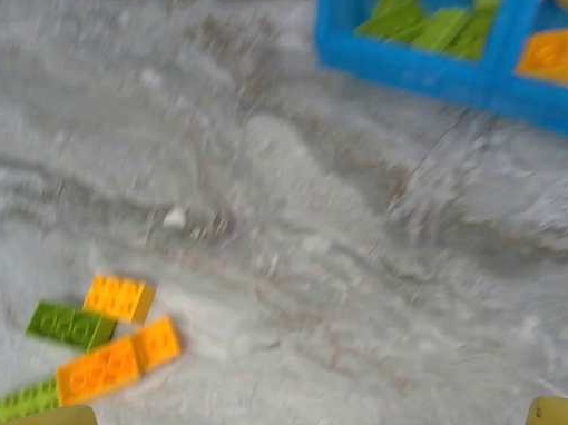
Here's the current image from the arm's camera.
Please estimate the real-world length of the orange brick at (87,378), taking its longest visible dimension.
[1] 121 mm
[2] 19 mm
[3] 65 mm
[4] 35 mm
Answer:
[3] 65 mm
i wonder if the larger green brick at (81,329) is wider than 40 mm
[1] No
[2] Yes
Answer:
[1] No
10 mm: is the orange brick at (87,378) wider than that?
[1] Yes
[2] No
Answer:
[1] Yes
